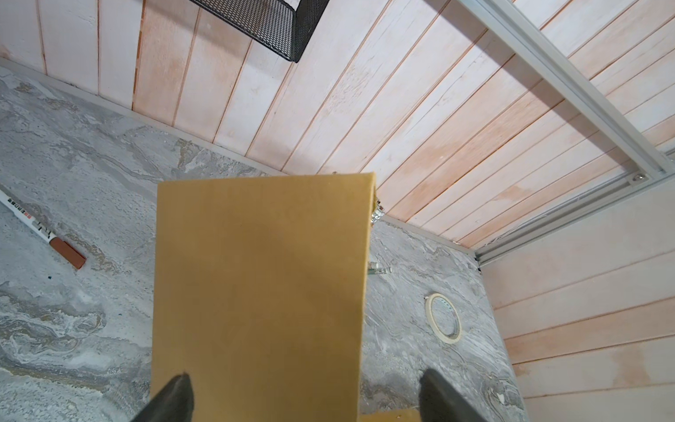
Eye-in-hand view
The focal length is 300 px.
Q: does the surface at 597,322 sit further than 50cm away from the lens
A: yes
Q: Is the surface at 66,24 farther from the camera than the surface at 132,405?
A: yes
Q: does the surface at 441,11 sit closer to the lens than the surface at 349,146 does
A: yes
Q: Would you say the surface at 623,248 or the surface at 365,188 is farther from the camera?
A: The surface at 623,248.
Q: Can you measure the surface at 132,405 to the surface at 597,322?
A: I get 82.1cm.
